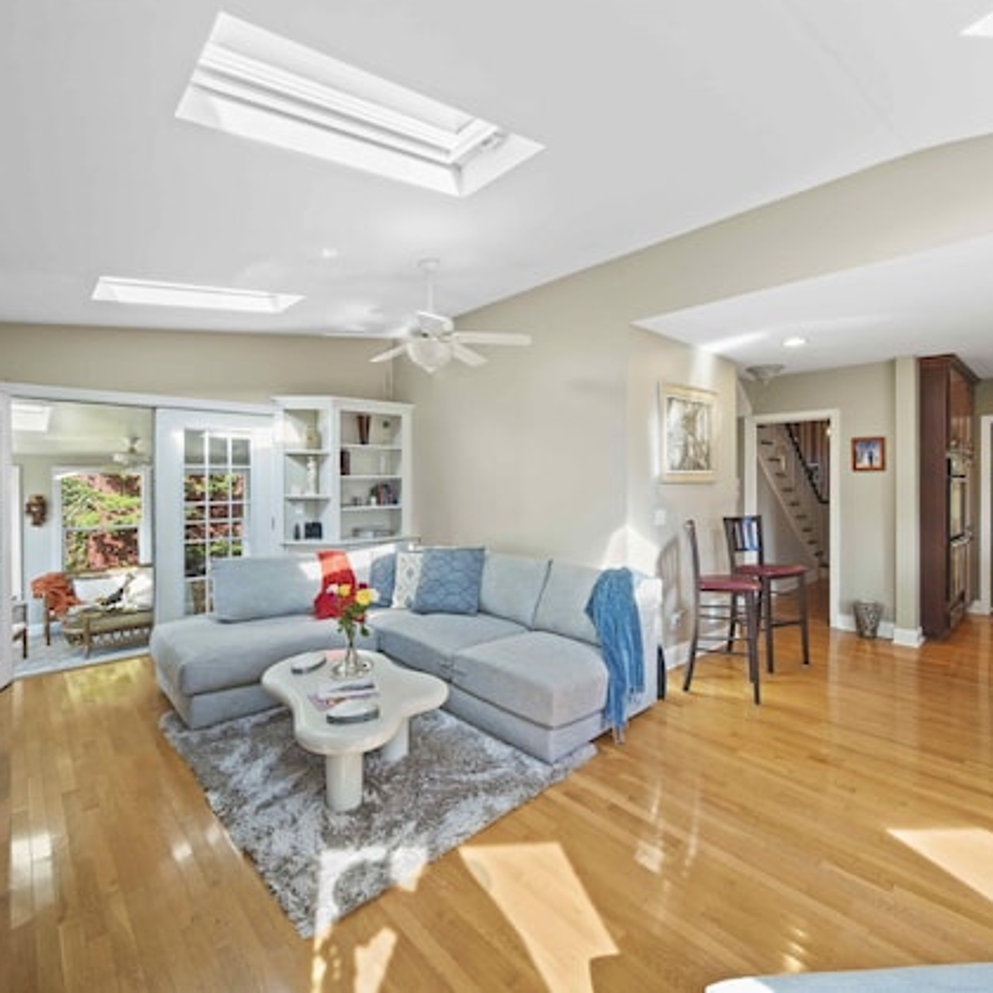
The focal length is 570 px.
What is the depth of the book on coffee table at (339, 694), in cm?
267.3
